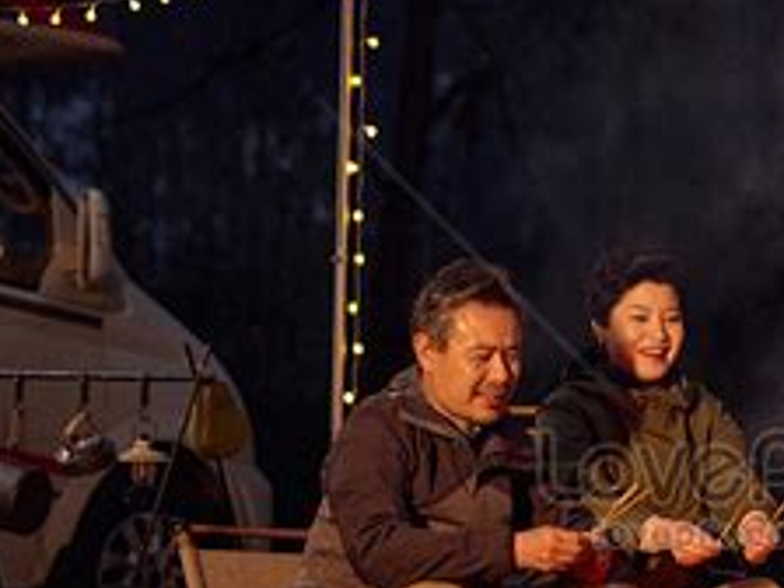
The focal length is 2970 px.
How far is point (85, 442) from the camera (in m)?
9.344
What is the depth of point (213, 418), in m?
9.945
